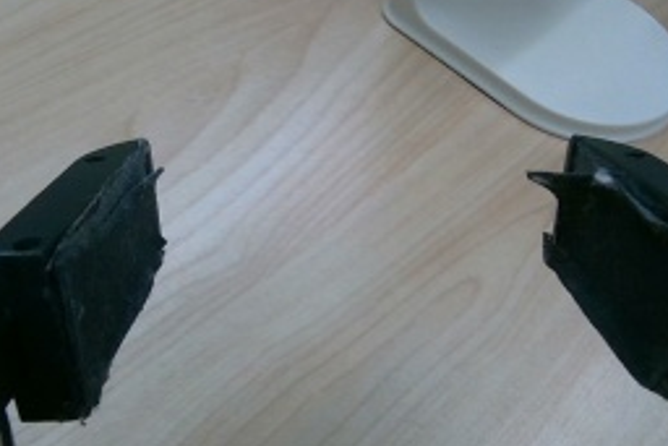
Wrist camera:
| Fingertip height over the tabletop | 8.6 centimeters |
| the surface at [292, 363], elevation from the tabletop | 0.0 centimeters |
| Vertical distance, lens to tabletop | 17.1 centimeters |
